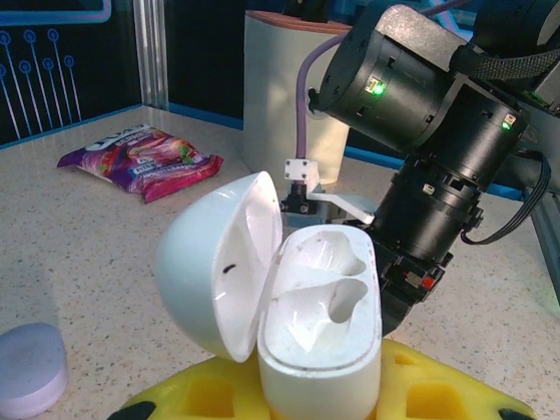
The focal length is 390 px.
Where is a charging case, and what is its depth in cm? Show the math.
Pixel: (299, 298)
Edge pixels: (196, 202), (378, 389)
Span in pixels = sqrt((378 - 196)**2 + (389 - 202)**2) = 261 px
True span ~ 4.4 cm
Depth = focal length * true span / span in pixels = 390 * 4.4 / 261 = 6.6 cm
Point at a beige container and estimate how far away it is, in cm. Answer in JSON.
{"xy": [278, 41], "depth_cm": 43.0}
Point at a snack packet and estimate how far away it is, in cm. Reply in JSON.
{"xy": [152, 162], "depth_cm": 46.9}
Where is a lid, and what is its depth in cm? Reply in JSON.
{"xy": [218, 247], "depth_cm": 6.1}
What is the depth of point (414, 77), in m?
0.21
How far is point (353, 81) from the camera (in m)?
0.20
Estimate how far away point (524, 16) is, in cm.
20.8
